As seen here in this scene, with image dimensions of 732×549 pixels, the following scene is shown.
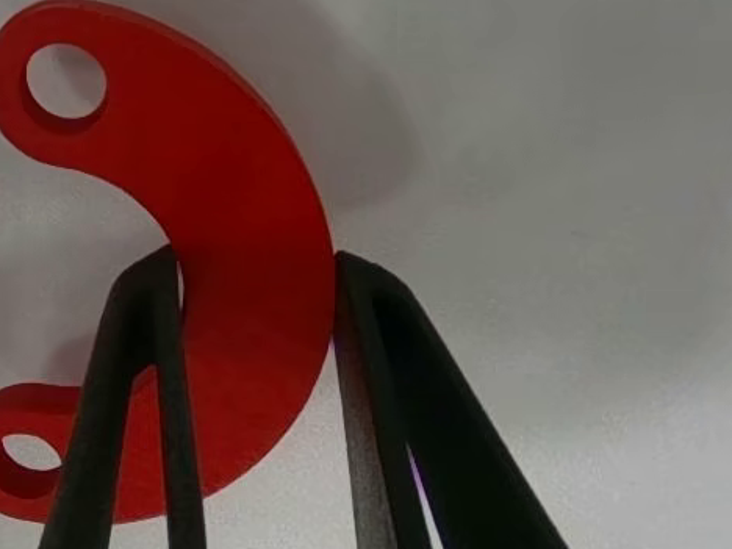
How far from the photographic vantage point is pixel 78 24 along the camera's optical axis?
11.3 cm

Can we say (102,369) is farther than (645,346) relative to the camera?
No

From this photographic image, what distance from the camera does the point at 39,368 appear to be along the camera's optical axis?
0.140 m

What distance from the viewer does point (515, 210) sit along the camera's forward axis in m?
0.135

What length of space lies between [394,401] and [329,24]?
49 mm

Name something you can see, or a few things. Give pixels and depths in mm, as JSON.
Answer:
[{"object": "red curve", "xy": [211, 244], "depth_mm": 120}]

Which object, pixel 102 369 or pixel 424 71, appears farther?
pixel 424 71

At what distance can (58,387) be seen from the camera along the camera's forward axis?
137 millimetres

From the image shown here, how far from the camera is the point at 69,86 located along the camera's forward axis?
0.122 meters

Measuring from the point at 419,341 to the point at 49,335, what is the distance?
0.058 meters

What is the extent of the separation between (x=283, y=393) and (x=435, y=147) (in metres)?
0.036

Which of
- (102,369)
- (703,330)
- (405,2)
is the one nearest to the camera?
(102,369)

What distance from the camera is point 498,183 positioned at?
133mm

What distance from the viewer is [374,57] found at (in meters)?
0.126

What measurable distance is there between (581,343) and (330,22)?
0.055 metres

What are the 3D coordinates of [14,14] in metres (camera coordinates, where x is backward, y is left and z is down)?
(-0.120, 0.043, -0.032)

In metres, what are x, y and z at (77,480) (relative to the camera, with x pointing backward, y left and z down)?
(-0.087, 0.026, 0.018)

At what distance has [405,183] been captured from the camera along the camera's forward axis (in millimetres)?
132
